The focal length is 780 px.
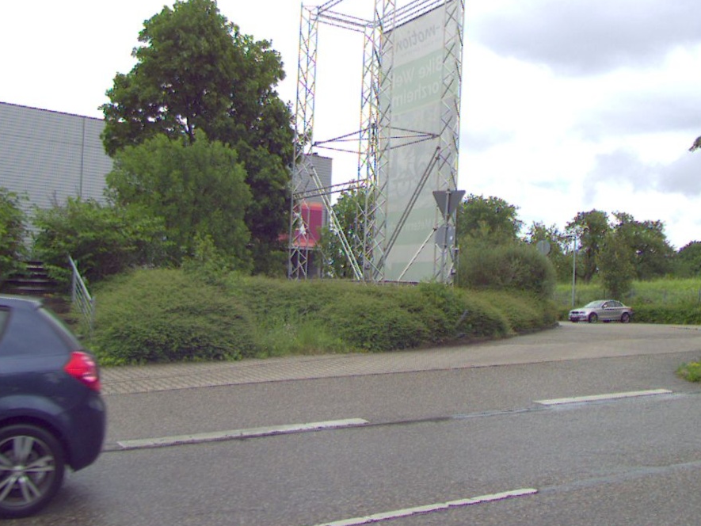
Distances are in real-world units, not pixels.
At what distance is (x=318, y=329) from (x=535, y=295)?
12.4 metres

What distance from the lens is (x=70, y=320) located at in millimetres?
6505

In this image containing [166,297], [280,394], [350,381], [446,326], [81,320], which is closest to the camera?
[81,320]

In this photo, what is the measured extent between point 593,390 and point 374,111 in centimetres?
1187

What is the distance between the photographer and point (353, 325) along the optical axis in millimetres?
15902

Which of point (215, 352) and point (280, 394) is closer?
point (280, 394)

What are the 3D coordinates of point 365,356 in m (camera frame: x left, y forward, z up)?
(-0.25, 14.11, -1.62)

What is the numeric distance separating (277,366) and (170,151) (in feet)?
34.0

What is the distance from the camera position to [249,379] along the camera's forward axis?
11.3m

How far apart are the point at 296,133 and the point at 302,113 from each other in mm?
639

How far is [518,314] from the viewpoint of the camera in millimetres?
22816

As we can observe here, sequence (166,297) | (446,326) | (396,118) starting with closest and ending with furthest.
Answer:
1. (166,297)
2. (446,326)
3. (396,118)

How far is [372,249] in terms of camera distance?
2591 centimetres

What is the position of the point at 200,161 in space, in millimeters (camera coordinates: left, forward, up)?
(4242, 21613, 2745)

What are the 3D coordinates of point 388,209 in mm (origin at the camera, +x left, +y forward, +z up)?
(-1184, 25529, 1660)

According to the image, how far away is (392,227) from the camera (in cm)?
2528

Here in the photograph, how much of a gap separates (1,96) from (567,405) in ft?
155

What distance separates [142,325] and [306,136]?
763 inches

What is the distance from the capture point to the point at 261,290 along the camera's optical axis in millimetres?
17797

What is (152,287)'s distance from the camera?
46.7 ft

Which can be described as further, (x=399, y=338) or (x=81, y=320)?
(x=399, y=338)

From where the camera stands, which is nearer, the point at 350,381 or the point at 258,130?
the point at 350,381

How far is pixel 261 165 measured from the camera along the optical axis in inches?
1030
